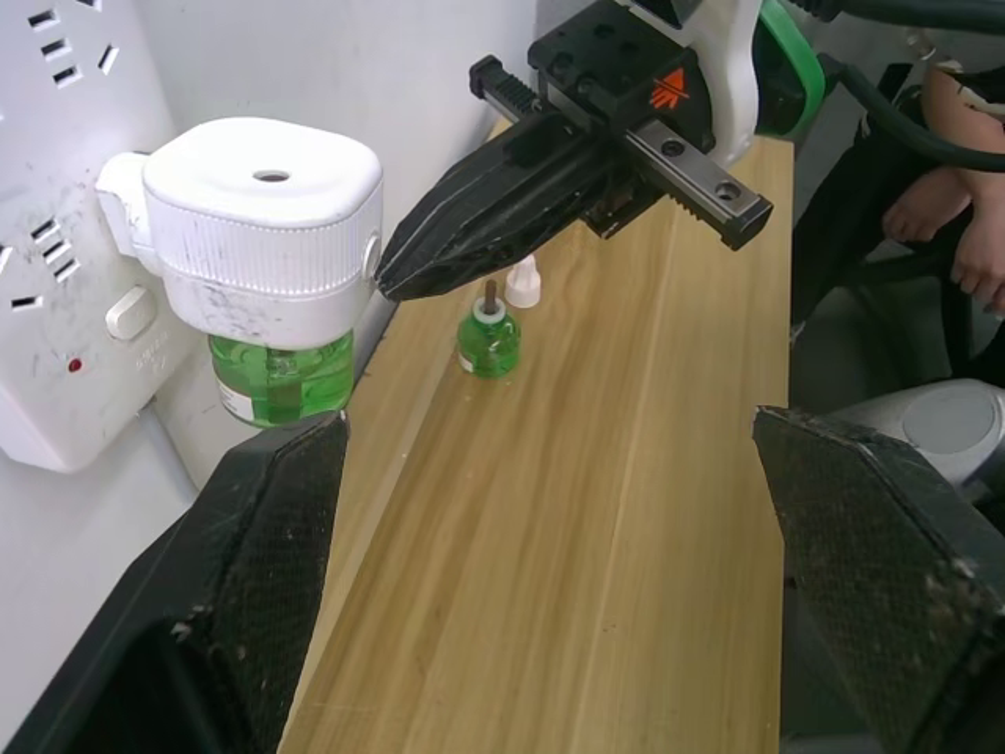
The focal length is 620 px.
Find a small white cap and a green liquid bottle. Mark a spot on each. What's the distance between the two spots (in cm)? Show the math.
Small white cap: at (522, 281), depth ≈ 43.5 cm
Green liquid bottle: at (270, 385), depth ≈ 17.2 cm
Gap in the image plane ≈ 10.4 cm
Depth gap = 43.5 - 17.2 = 26.3 cm
Distance = √(gap in the image plane² + depth gap²) = √(10.4² + 26.3²) = 28.3 cm
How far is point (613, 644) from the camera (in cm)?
32.1
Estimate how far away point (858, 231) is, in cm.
92.3
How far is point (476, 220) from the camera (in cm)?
16.7
